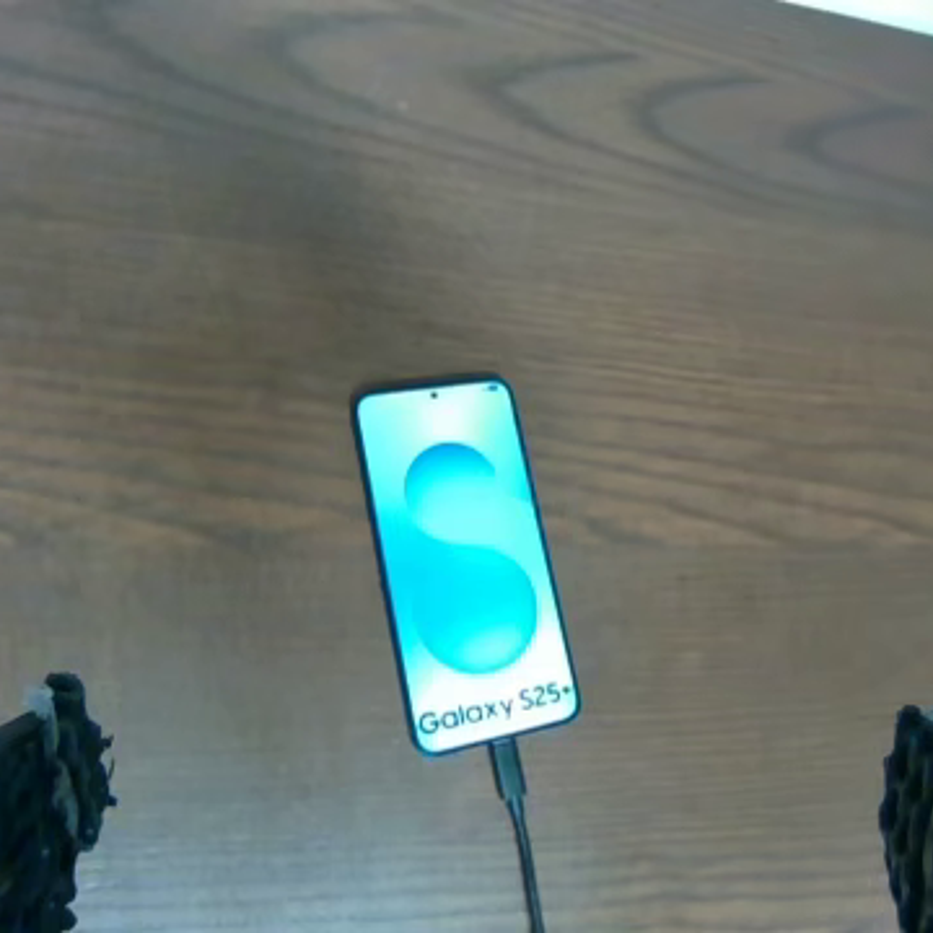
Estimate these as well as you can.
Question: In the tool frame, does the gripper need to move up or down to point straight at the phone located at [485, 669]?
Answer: Down.

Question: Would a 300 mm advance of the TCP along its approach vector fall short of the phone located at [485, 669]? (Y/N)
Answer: N.

